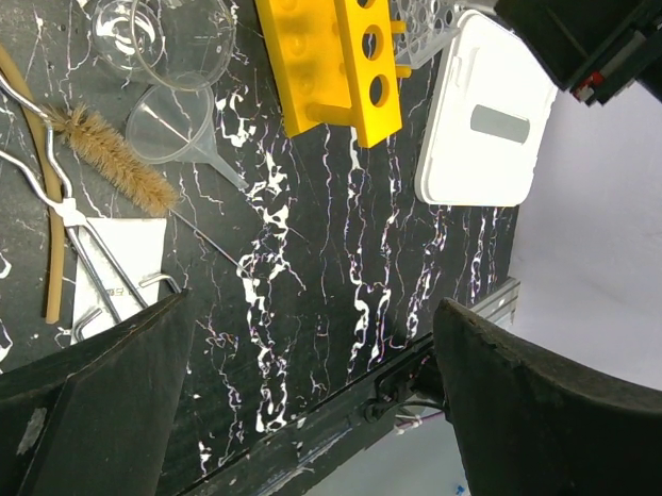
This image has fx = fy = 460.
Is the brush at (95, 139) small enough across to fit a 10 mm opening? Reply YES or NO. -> NO
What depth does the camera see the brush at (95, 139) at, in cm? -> ~26.8 cm
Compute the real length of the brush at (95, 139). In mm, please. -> ~84 mm
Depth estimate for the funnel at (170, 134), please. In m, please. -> ~0.310 m
